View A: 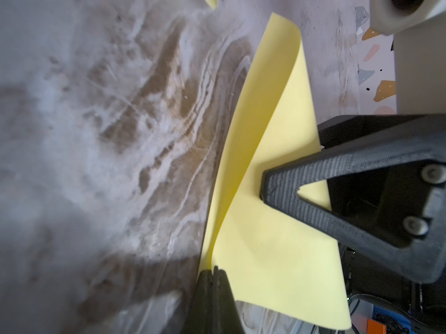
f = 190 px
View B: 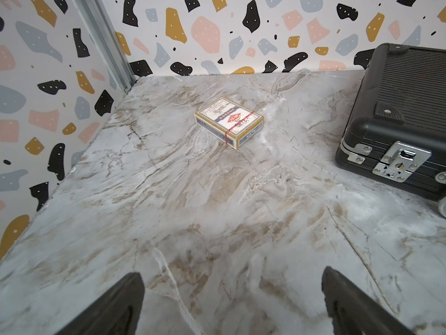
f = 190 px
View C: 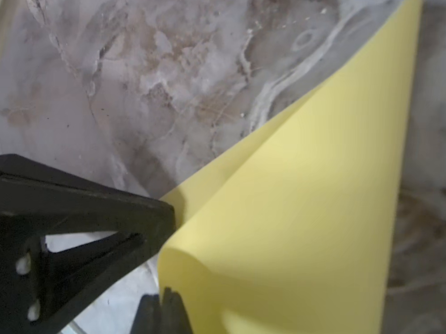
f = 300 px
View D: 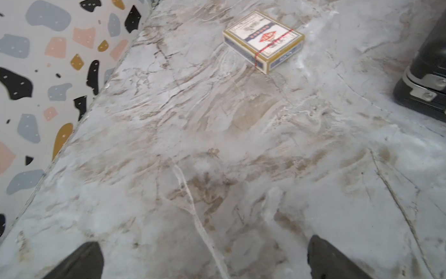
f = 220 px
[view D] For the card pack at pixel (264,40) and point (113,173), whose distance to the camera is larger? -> It's the card pack at pixel (264,40).
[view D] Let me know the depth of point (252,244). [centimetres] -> The depth is 17.6 cm.
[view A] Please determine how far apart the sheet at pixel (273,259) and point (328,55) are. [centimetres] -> Straight line: 26.1 cm.
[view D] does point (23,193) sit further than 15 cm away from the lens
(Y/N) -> Y.
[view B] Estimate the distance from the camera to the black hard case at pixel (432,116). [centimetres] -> The black hard case at pixel (432,116) sits about 16.3 cm away.
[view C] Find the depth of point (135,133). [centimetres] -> Maybe 15.2 cm.
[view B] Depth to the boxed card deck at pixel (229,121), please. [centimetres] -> It's 25.9 cm away.
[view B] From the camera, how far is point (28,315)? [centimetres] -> I'd say 16.0 cm.
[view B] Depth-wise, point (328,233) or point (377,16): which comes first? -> Point (328,233), by the look of it.
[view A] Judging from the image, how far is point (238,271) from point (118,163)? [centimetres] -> Close to 7.9 cm.
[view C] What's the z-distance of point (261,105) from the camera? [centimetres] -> 12.5 cm, roughly.
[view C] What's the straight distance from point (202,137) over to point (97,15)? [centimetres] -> Around 9.3 cm, point to point.
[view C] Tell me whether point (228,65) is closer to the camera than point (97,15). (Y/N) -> Y.
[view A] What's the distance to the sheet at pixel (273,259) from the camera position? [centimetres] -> 10.3 cm.
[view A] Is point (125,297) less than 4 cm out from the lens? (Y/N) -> N.
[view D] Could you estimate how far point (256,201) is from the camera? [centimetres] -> 19.1 cm from the camera.
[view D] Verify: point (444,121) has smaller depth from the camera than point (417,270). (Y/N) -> N.
